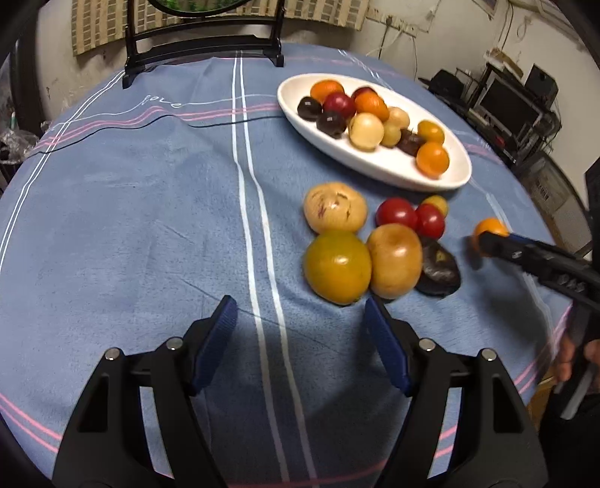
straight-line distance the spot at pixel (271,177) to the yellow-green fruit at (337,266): 107 millimetres.
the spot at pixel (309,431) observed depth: 85 millimetres.
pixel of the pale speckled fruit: (333,207)
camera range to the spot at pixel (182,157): 171 millimetres.
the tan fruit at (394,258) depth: 117 millimetres.
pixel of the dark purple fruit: (437,268)
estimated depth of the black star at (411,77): No black star in view.
